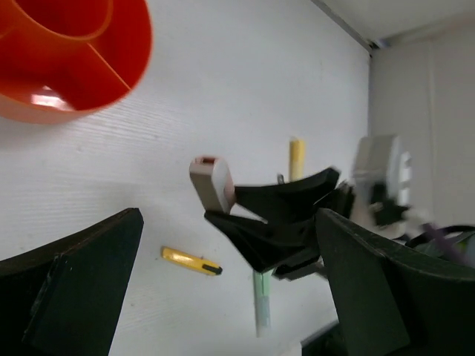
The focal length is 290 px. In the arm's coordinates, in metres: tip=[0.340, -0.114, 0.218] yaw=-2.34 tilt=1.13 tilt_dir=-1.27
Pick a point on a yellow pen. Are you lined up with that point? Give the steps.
Yellow pen: pixel (200, 265)
Spot straight below the gripper: (89, 203)
Offset right in the picture ≈ 0.140 m
Offset up in the picture ≈ -0.089 m
Picture right, in the arm's axes = (cos(yaw), sin(yaw)) = (cos(-2.34), sin(-2.34)) = (-0.696, -0.718)
Picture up, in the arm's axes = (-sin(yaw), cos(yaw)) = (0.718, -0.696)
Move = offset right × picture right + offset up × picture up = 0.140 × (-0.696, -0.718) + (-0.089) × (0.718, -0.696) = (-0.161, -0.039) m
Target = tip + move = (0.340, -0.114) + (-0.161, -0.039) = (0.179, -0.153) m
Length of the move = √((-0.161)² + (-0.039)²) = 0.166 m
Lined up (within 0.02 m)? 0.166 ≥ 0.02, so no
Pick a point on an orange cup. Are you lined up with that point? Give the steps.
Orange cup: pixel (75, 55)
Spot straight below the gripper: (89, 203)
Offset right in the picture ≈ -0.038 m
Offset up in the picture ≈ 0.114 m
Picture right, in the arm's axes = (cos(yaw), sin(yaw)) = (cos(-2.34), sin(-2.34)) = (-0.696, -0.718)
Picture up, in the arm's axes = (-sin(yaw), cos(yaw)) = (0.718, -0.696)
Move = offset right × picture right + offset up × picture up = -0.038 × (-0.696, -0.718) + 0.114 × (0.718, -0.696) = (0.108, -0.052) m
Target = tip + move = (0.340, -0.114) + (0.108, -0.052) = (0.448, -0.166) m
Length of the move = √(0.108² + (-0.052)²) = 0.120 m
Lined up (within 0.02 m)? 0.120 ≥ 0.02, so no
